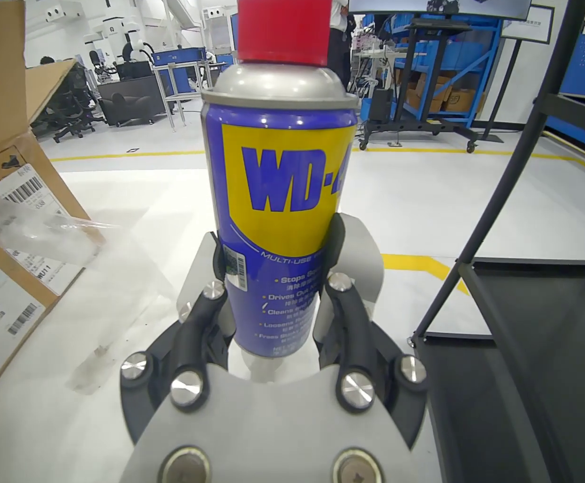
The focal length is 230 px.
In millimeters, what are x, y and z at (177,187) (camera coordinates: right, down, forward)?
(-217, -100, 404)

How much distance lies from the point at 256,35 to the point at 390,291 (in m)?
1.076

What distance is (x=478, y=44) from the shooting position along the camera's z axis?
216.6cm

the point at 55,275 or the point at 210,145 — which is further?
the point at 55,275

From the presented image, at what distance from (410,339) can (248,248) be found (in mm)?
925

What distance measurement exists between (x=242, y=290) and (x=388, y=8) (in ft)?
9.819

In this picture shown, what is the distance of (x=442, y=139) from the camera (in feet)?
8.262

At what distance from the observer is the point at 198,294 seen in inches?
3.33

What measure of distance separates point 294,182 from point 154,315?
0.218 m

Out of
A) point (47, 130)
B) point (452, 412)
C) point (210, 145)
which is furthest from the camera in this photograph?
point (47, 130)

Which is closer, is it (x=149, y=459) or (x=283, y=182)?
(x=149, y=459)

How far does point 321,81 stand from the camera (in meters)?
0.070

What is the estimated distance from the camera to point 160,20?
3716 millimetres

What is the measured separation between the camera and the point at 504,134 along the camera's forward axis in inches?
98.97

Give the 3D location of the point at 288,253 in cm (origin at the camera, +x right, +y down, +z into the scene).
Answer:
(-0.2, 0.5, 9.6)

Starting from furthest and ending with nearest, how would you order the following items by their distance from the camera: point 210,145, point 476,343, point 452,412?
point 476,343 > point 452,412 > point 210,145

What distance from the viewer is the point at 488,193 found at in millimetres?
1572

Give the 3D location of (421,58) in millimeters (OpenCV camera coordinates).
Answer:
(1568, -2208, 2549)

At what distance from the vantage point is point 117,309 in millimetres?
222

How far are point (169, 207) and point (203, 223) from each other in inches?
3.40

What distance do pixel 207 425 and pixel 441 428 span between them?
0.811 m

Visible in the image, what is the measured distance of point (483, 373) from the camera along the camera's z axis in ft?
2.170

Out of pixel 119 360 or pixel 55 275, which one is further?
pixel 55 275
